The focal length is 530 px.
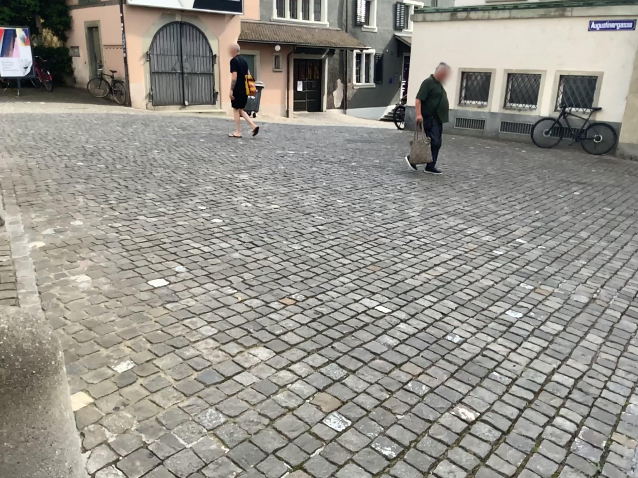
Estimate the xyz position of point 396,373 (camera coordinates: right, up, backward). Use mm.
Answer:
(405, -658, -2592)

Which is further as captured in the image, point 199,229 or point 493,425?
point 199,229

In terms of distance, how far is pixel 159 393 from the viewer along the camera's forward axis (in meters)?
2.24

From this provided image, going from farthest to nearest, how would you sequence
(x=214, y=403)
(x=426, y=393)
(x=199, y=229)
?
1. (x=199, y=229)
2. (x=426, y=393)
3. (x=214, y=403)

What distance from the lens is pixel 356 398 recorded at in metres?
2.36

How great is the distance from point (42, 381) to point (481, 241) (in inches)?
164

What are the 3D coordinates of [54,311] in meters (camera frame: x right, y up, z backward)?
(-1.41, -0.39, -2.88)

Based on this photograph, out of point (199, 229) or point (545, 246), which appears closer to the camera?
point (199, 229)

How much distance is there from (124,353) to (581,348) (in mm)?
2483

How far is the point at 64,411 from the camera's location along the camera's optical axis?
153cm

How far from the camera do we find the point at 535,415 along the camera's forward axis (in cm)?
238

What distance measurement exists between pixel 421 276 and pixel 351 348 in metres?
1.29

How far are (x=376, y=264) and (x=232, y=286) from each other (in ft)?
3.93

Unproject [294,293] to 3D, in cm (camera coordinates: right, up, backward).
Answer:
(-12, -35, -337)

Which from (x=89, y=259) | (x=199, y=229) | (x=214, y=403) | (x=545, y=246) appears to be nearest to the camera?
(x=214, y=403)

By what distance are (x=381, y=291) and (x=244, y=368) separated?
1335 millimetres

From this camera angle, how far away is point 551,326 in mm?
3287

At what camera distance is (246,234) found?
4461 mm

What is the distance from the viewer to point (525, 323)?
3291 millimetres

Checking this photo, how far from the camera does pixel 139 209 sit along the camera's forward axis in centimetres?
493

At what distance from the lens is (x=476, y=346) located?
295 cm

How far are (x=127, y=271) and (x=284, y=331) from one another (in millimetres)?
1257

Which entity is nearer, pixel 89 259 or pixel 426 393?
pixel 426 393
